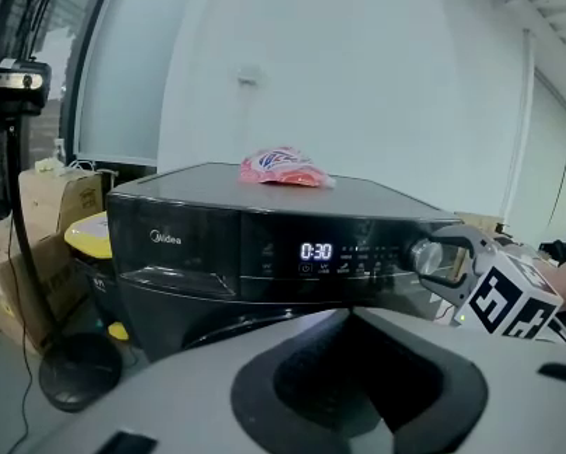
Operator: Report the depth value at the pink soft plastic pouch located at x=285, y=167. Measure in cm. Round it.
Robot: 47 cm
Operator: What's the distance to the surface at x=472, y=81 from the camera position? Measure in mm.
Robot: 751 mm
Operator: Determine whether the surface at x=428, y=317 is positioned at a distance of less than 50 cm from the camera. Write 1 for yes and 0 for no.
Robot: 1
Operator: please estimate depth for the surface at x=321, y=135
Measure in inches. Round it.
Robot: 36 in
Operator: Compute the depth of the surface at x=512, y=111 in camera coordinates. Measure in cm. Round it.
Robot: 79 cm
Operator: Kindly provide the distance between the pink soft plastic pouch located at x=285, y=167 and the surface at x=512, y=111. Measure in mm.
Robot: 1757 mm
